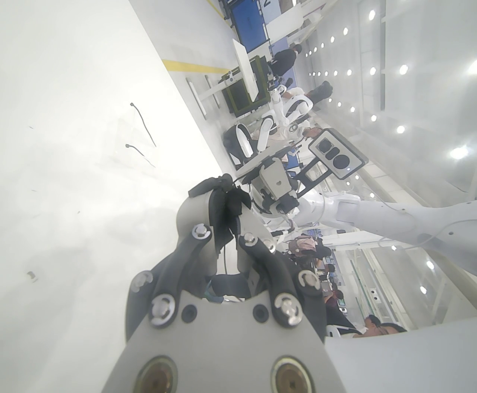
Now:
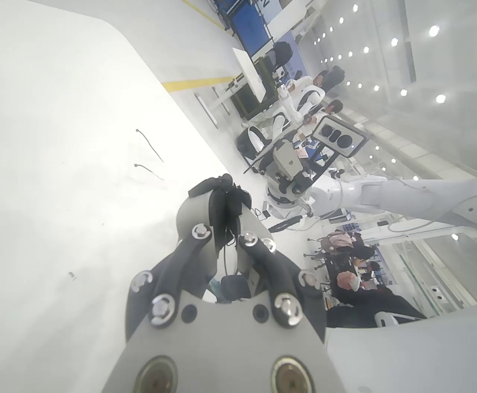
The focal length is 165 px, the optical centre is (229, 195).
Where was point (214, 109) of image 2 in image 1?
[204, 99]
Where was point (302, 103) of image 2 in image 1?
[291, 110]
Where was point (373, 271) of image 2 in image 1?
[328, 273]
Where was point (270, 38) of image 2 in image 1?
[267, 39]
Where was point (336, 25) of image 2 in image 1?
[327, 43]
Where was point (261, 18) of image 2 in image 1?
[261, 16]
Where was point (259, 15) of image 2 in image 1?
[259, 13]
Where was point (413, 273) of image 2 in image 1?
[359, 276]
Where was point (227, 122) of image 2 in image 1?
[216, 115]
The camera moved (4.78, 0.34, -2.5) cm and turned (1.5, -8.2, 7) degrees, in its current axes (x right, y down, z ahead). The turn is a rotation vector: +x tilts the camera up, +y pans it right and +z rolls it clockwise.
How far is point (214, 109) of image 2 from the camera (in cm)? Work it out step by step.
Same point in image 1: (204, 99)
Lens distortion: small
With the camera's turn undone = (204, 99) rotated by (-1.5, 8.2, -7) degrees = (217, 108)
Parallax in x = 217 - 214 = 3 px, too small to triangulate
Estimated depth ≈ 228.4 cm
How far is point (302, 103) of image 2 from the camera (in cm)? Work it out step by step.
Same point in image 1: (291, 110)
Lens distortion: small
With the camera's turn undone = (291, 110) rotated by (-1.5, 8.2, -7) degrees = (307, 102)
Parallax in x = 307 - 302 = 5 px, too small to triangulate
Estimated depth ≈ 199.1 cm
